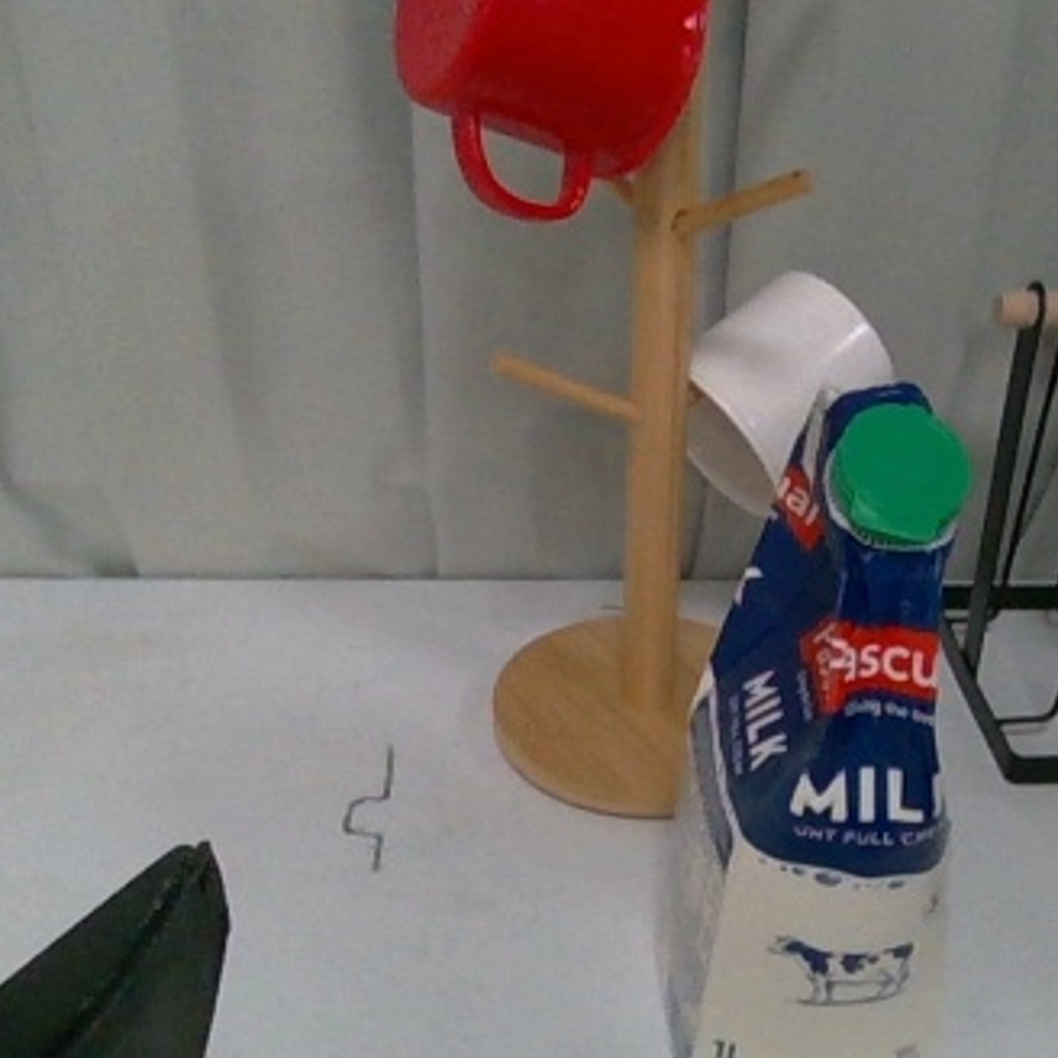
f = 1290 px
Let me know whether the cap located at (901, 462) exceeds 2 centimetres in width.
Yes.
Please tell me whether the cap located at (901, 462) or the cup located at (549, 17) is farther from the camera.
The cup.
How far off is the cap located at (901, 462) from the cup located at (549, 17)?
Roughly 160 millimetres.
